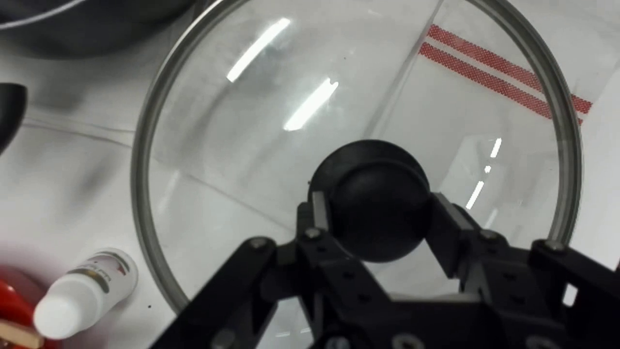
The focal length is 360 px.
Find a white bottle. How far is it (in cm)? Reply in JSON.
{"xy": [89, 290], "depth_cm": 23.9}
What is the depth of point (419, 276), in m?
0.29
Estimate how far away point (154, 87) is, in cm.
18.9
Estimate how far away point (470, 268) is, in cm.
12.3
